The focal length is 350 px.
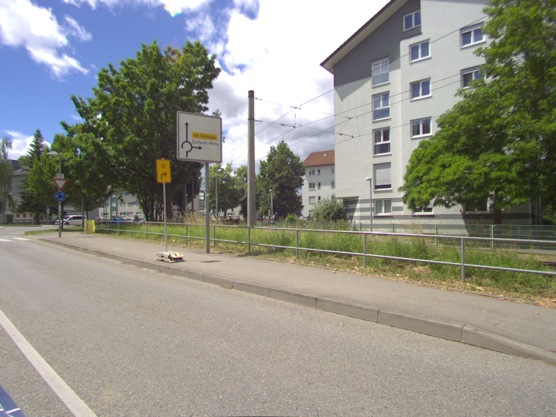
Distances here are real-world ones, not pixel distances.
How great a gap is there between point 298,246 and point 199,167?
69.6 ft

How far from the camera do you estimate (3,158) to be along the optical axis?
58.4 metres

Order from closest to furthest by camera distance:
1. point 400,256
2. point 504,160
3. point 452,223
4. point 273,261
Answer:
point 400,256, point 273,261, point 504,160, point 452,223

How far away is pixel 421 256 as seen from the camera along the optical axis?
812 centimetres

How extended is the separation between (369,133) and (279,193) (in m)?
25.8

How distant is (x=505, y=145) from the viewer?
645 inches

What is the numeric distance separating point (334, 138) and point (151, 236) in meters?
18.2

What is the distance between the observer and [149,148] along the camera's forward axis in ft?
69.3

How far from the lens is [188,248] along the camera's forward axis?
12.7m

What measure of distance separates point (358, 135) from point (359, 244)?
21045mm

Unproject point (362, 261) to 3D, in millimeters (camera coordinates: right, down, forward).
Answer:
(2126, 1293, 8886)

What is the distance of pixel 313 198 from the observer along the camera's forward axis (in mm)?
70837

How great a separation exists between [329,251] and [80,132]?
84.4ft

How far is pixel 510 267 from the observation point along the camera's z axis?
611 cm

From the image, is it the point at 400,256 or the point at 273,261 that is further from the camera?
the point at 273,261

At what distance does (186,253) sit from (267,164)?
51782mm

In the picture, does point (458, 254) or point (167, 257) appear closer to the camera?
point (458, 254)

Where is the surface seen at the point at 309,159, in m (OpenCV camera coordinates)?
(6.63, -10.18, 74.60)

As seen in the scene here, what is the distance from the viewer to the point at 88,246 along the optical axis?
14350 millimetres

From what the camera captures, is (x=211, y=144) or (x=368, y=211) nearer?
(x=211, y=144)

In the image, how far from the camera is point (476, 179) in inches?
653

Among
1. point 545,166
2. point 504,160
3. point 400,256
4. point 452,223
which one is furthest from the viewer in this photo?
point 452,223

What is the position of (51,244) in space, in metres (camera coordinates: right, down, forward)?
(-11.76, 1.82, 17.41)
